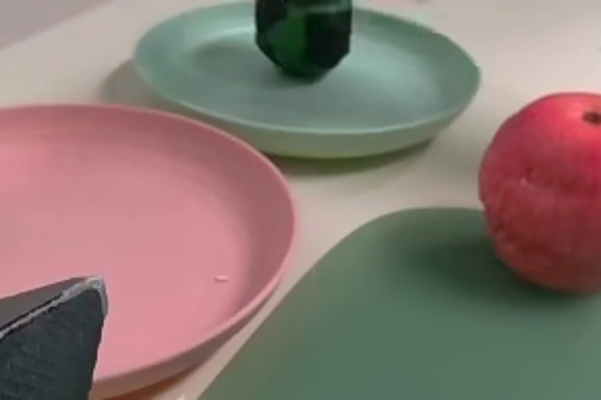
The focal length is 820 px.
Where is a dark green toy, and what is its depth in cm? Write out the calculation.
Location: (305, 15)
Opposite edges: (258, 29), (351, 29)
Apparent span = 351 - 258 = 93 px
Real span ≈ 5.3 cm
Depth = focal length * real span / apparent span = 820 * 5.3 / 93 = 46.7 cm
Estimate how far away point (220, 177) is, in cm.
36.1
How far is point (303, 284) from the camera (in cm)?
32.2
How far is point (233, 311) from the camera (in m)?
0.294
